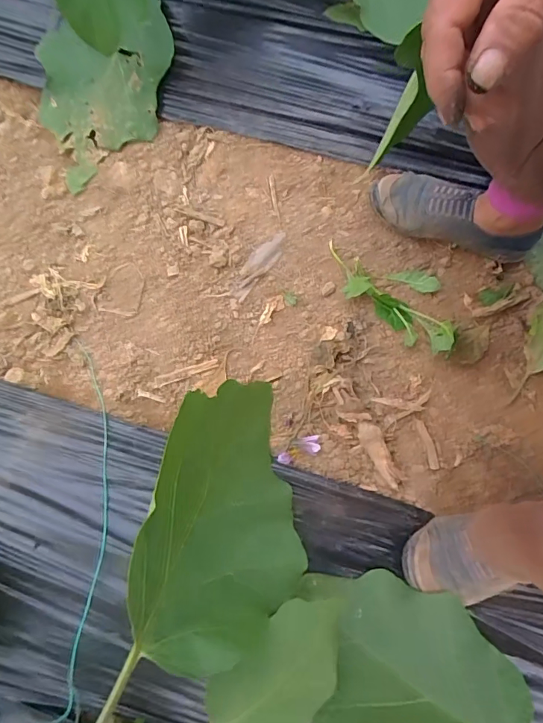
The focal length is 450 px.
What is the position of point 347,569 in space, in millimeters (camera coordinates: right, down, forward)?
(86, 238, 516)

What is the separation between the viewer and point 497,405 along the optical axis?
0.622 m

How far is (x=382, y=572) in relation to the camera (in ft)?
1.679

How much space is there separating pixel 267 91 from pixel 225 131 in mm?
84

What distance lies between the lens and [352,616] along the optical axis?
1.588 ft

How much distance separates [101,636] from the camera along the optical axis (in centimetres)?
49.0

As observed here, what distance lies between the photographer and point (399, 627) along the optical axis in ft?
1.579

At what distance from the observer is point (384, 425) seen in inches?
23.81

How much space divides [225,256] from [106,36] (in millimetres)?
306

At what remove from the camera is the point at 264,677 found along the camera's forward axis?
37.9 cm

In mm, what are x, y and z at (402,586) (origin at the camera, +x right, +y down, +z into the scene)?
(145, 250, 502)

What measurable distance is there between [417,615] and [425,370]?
11.71 inches

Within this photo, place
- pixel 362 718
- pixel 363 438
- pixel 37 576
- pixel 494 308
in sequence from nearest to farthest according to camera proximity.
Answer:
pixel 362 718, pixel 37 576, pixel 363 438, pixel 494 308

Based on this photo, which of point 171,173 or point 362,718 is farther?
point 171,173

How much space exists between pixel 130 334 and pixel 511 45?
54.2 centimetres

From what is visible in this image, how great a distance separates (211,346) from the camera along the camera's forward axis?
62.7 cm

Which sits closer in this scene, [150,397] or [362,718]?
[362,718]

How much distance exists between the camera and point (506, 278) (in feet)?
2.154

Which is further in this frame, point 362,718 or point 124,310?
point 124,310

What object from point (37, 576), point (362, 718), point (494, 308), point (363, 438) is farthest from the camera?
point (494, 308)

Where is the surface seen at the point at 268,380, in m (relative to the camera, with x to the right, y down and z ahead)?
(-0.005, 0.026, 0.617)

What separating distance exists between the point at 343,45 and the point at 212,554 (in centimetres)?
67.7

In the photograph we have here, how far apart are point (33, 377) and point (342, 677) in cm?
50.9
